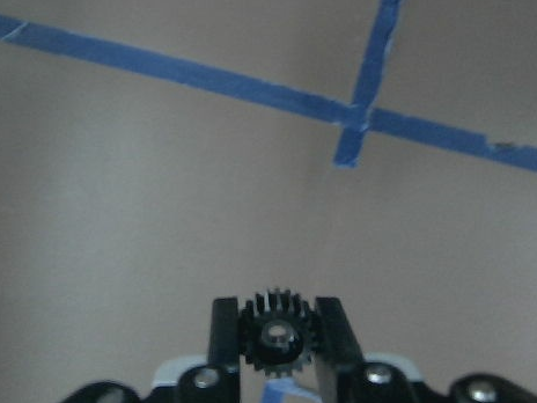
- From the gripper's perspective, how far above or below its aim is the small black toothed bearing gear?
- That's 0.9 centimeters up, gripper frame.
